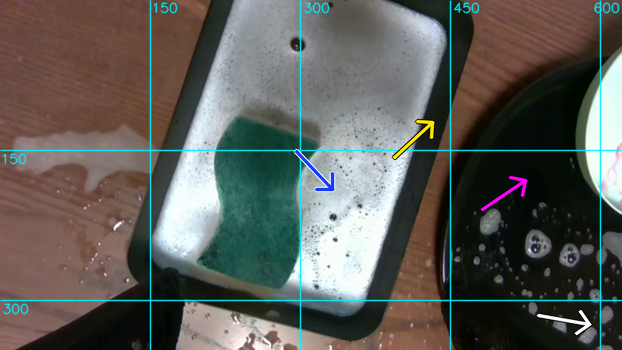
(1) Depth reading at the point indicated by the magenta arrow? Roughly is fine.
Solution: Approximately 28cm.
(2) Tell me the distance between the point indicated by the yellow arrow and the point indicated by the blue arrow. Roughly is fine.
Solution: 10cm or so.
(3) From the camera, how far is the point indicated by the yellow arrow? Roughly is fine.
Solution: Looks like 26cm.
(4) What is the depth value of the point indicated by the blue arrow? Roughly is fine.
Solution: Its depth is about 25cm.
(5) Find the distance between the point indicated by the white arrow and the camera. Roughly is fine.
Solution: I'd say 30cm.
